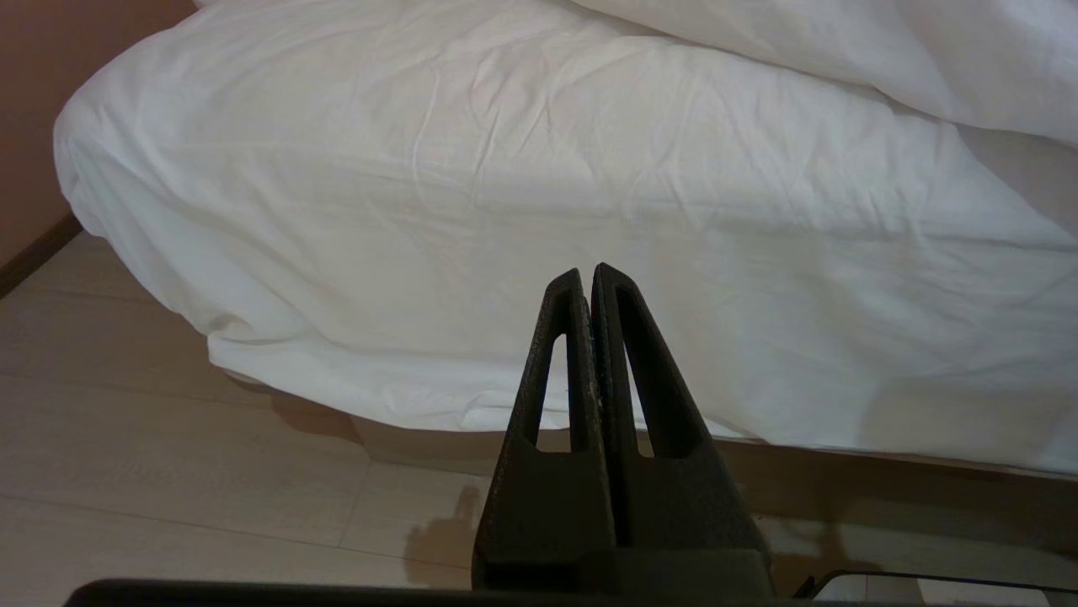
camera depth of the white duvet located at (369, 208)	42 cm
